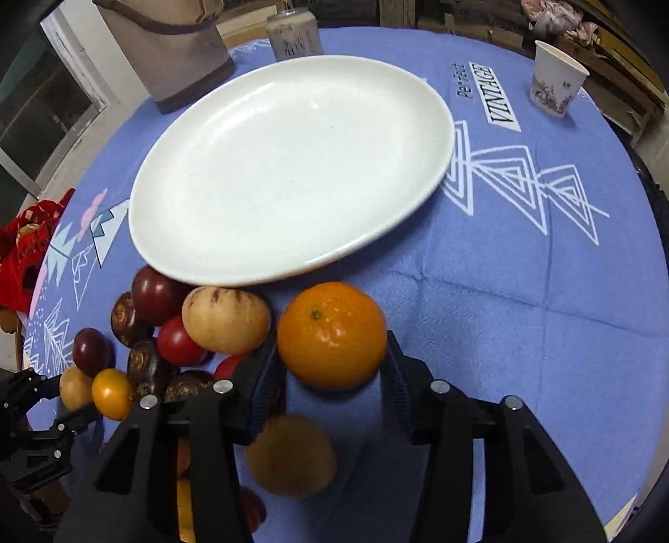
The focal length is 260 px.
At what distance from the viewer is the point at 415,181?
0.128 meters

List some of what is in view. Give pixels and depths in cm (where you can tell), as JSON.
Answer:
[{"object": "orange", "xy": [331, 334], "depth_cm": 9.1}, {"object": "white plate", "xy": [234, 267]}]

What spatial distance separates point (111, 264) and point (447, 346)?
0.948ft

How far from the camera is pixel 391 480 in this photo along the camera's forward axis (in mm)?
96

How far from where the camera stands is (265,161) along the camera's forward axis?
0.180 metres

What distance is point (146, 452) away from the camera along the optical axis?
4.1 cm

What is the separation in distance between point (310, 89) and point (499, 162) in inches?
7.52

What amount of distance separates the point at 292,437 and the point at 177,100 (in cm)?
45.1

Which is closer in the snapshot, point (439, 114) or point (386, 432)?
point (386, 432)

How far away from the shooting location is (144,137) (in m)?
0.282

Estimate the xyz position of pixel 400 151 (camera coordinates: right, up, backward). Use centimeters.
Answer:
(4.8, 8.5, -15.7)

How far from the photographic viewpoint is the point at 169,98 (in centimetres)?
27.5

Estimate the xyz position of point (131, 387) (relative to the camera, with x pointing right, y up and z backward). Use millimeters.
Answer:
(-130, -73, -119)

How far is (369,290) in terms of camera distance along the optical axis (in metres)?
0.135

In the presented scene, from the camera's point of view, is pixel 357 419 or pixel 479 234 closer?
pixel 357 419

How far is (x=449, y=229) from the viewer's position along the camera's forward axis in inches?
5.53

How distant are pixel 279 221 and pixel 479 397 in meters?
0.151
